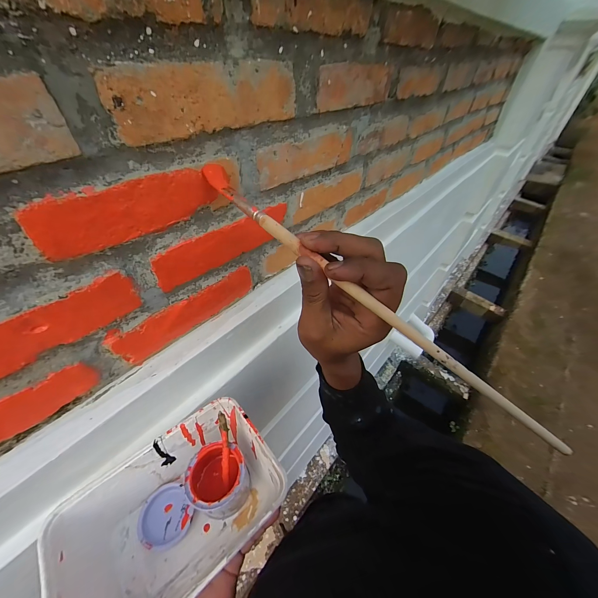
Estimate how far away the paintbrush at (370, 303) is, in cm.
18.9
